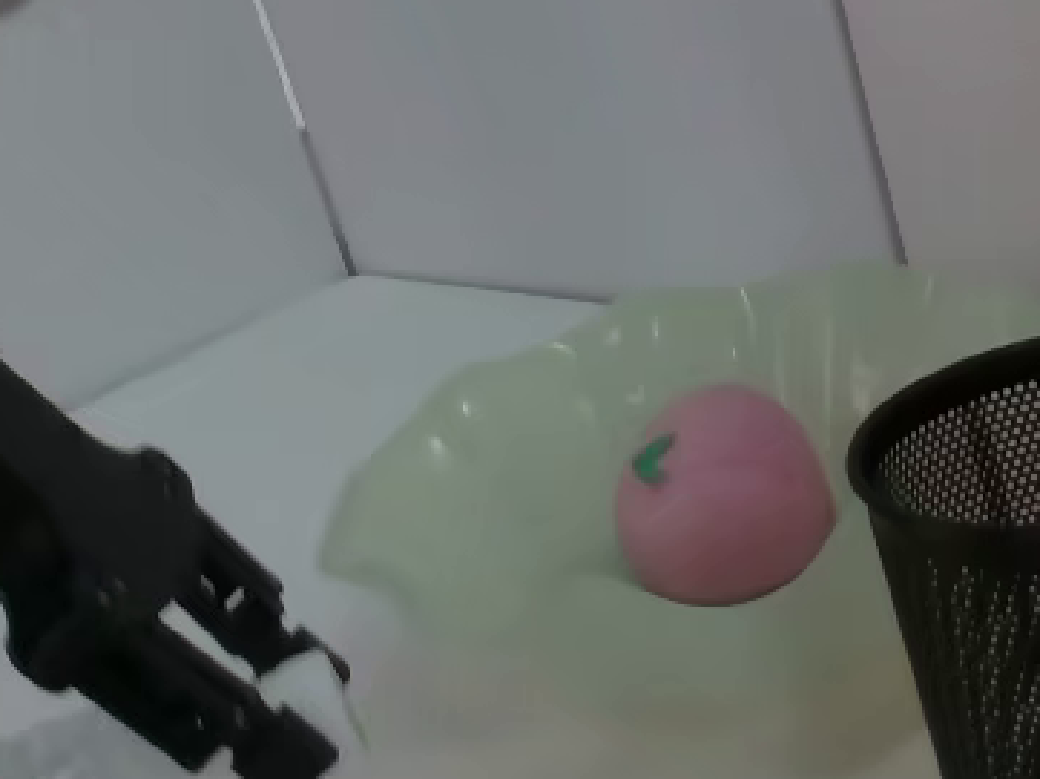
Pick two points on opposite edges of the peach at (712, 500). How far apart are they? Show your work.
Real span ≈ 6.1 cm
Edges: (620, 540), (818, 455)
Span in the image = √((818 − 620)² + (540 − 455)²) = 215 px
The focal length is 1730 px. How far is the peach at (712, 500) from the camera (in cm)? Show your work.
Distance = focal length × real span / span in the image = 1730 × 6.1 / 215 = 49.1 cm
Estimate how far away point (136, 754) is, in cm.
38.8
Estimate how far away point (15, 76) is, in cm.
85.3
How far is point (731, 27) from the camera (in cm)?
64.3
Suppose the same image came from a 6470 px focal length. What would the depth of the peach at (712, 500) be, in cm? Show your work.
Distance = focal length × real span / span in the image = 6470 × 6.1 / 215 = 183.6 cm
